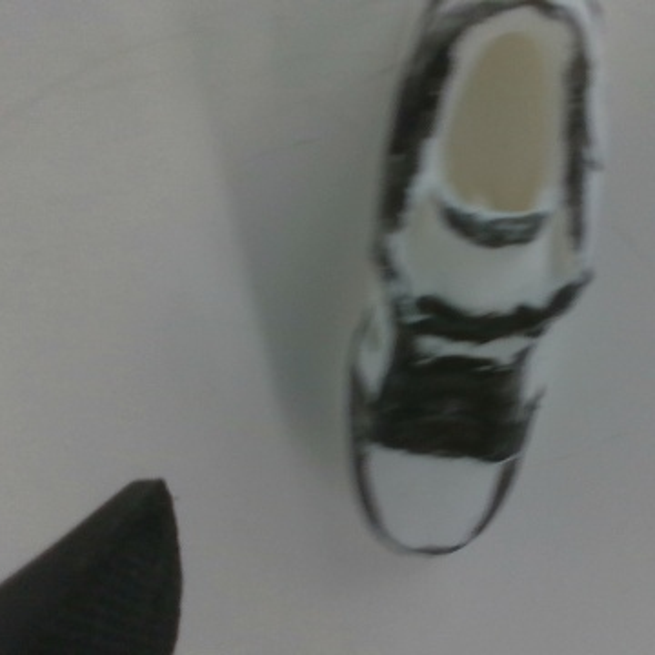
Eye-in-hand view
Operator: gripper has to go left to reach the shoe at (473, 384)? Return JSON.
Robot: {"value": false}
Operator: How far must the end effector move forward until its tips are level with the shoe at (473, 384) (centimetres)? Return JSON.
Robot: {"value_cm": 8.4}
